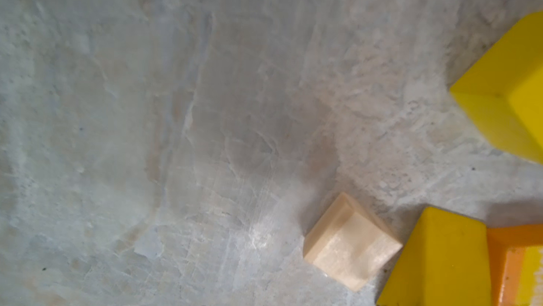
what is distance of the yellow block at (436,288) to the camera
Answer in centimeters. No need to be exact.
10 centimeters

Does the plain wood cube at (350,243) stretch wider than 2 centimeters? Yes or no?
yes

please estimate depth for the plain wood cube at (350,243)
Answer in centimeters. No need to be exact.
10 centimeters

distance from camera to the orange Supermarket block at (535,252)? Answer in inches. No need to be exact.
4 inches

